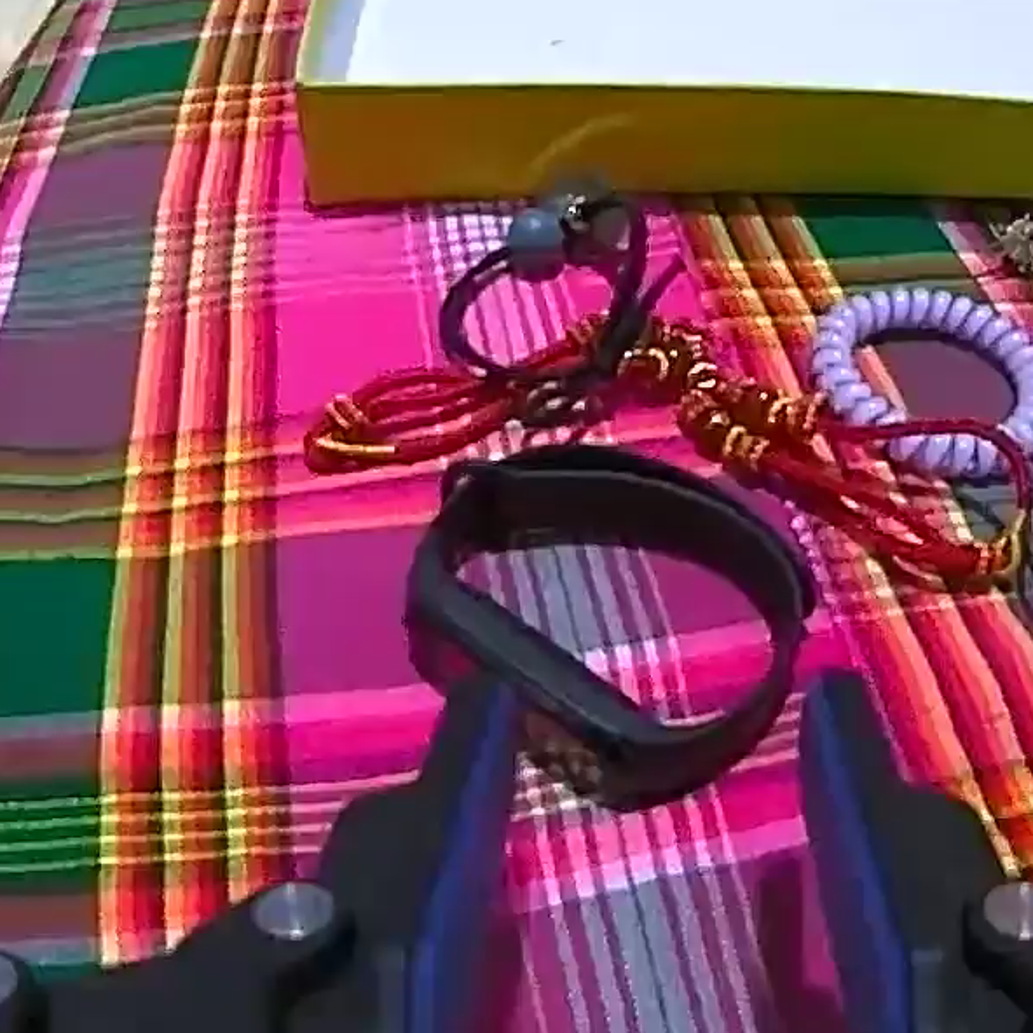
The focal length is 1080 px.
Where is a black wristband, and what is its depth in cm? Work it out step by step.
Location: (583, 494)
Opposite edges: (480, 462), (759, 735)
Apparent size = √((759 - 480)² + (735 - 462)²) = 390 px
Real size ≈ 6.5 cm
Distance from the camera = focal length · real size / apparent size = 1080 · 6.5 / 390 = 18.0 cm
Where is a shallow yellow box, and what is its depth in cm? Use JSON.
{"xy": [506, 37], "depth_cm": 30.9}
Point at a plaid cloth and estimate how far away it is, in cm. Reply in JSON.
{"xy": [89, 667], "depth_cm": 16.0}
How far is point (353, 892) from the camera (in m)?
0.082
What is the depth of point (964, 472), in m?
0.203
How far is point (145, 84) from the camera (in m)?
0.286
